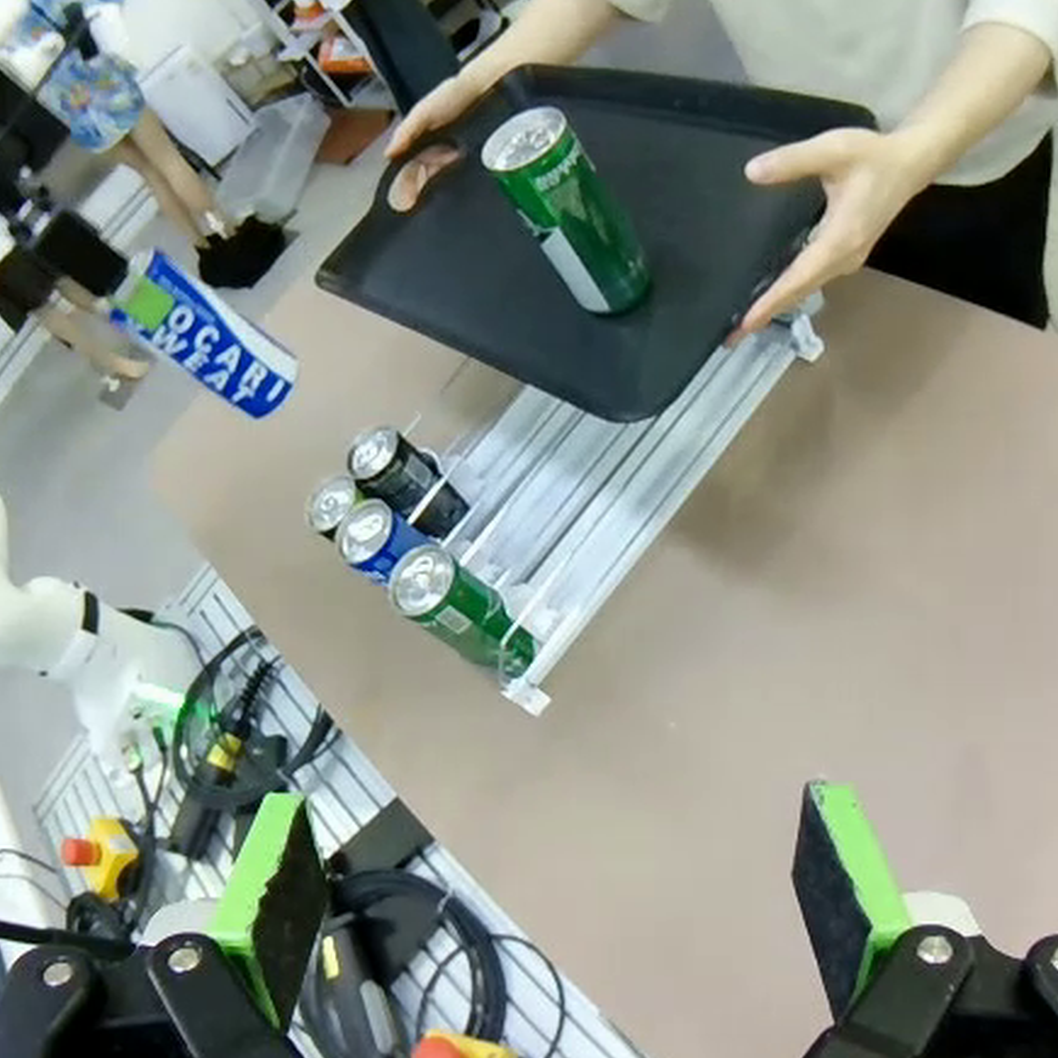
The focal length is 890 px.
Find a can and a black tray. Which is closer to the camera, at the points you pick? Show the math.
Can: at (536, 156), depth ≈ 47.0 cm
Black tray: at (456, 266), depth ≈ 67.5 cm
Comparison: 47.0 < 67.5
Closer: can
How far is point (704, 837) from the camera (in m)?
0.564
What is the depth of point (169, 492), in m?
1.030
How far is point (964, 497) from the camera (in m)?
0.593
